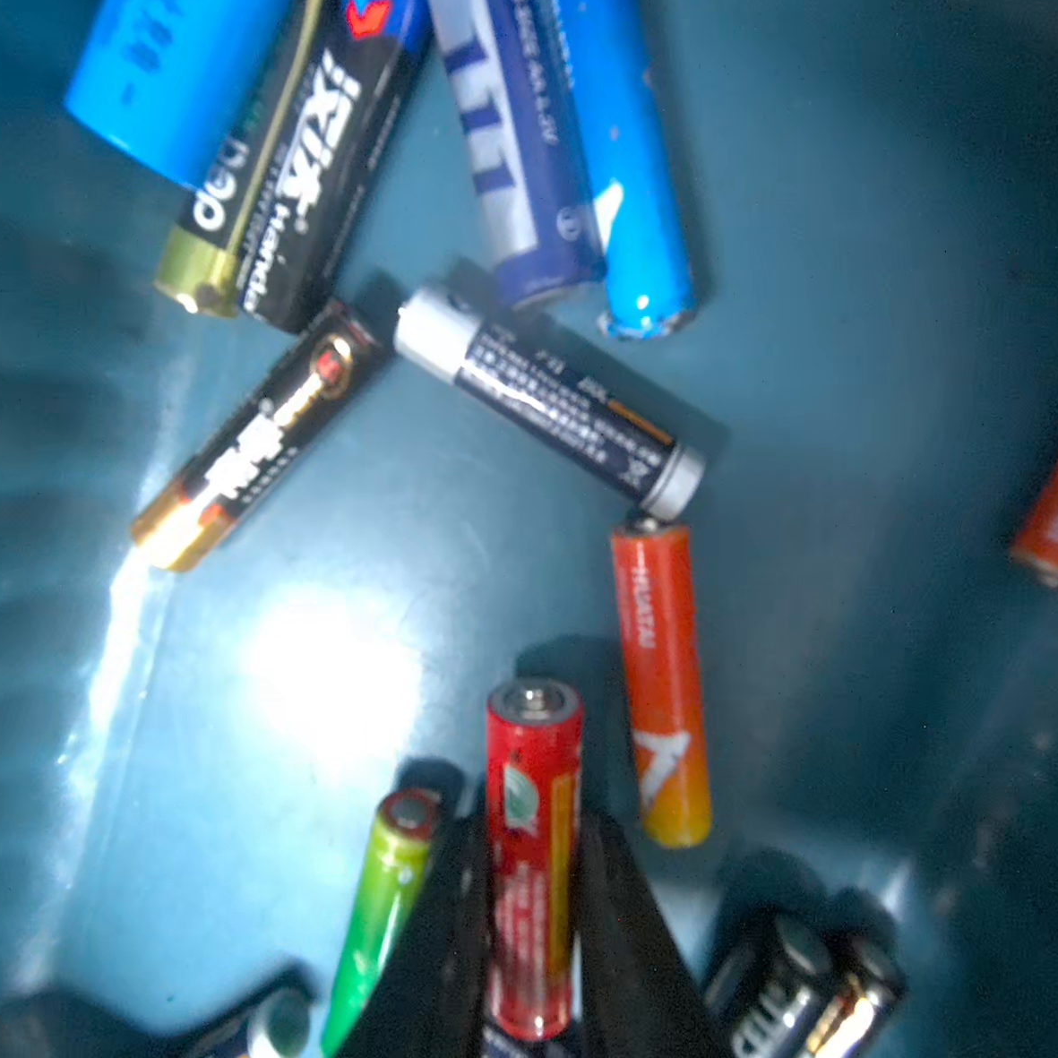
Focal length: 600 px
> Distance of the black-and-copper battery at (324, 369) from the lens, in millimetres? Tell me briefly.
Looks like 78 millimeters.
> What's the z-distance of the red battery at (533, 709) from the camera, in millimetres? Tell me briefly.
78 millimeters.
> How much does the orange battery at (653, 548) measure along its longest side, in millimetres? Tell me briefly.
Somewhere around 45 millimeters.
